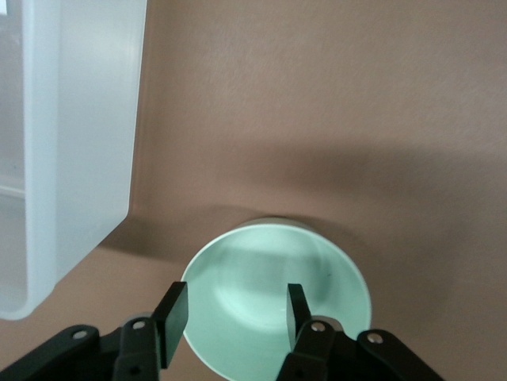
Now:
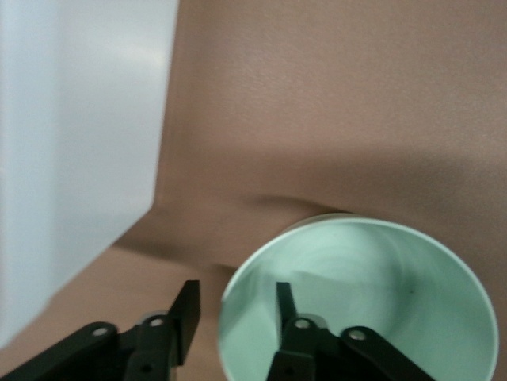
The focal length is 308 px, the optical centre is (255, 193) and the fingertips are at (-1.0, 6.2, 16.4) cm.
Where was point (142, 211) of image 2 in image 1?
[120, 218]
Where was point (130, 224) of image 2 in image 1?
[111, 229]
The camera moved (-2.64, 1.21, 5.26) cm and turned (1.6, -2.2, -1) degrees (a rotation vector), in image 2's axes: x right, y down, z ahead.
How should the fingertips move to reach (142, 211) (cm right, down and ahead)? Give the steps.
Match in image 1: (120, 218)
Lens distortion: small
Without the rotation = (120, 218) rotated by (-1.6, 2.2, 1) degrees = (133, 224)
Parallax in y = 224 − 211 = 13 px
Pixels from centre = 224 − 193 = 31 px
Depth = (focal length × move down − pixels from centre × move ahead) ÷ parallax = (308 × 1.21 − 31 × 5.26) ÷ 13 = (372.68 − 163.06) ÷ 13 = 209.62 ÷ 13 = 16.1 cm
Right of the camera = (x − centre x) × depth ÷ focal length = (142 − 255) × 16.1 ÷ 308 = -5.9 cm
Down from the camera = (y − centre y) × depth ÷ focal length = (211 − 193) × 16.1 ÷ 308 = 0.9 cm
From the fingertips = (right, down, depth) − fingertips = (-5.9, 0.9, 16.1) − (-1.0, 6.2, 16.4) = (-4.9, -5.3, -0.3) cm
Would closing now pinch that exact spot? no
